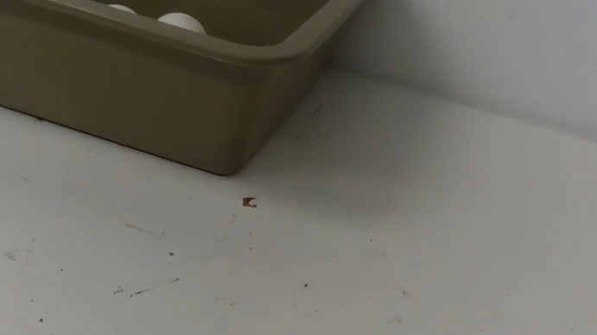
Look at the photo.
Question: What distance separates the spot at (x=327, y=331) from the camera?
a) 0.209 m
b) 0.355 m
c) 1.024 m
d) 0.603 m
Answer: b) 0.355 m

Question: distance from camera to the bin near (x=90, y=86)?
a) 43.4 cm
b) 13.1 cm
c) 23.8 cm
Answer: a) 43.4 cm

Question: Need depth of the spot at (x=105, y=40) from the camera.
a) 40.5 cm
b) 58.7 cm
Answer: a) 40.5 cm

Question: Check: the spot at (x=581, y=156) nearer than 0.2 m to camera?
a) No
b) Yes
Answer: a) No

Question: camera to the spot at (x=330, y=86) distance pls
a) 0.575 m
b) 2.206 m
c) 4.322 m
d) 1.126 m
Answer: a) 0.575 m

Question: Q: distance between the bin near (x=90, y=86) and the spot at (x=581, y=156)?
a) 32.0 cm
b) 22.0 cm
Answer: a) 32.0 cm

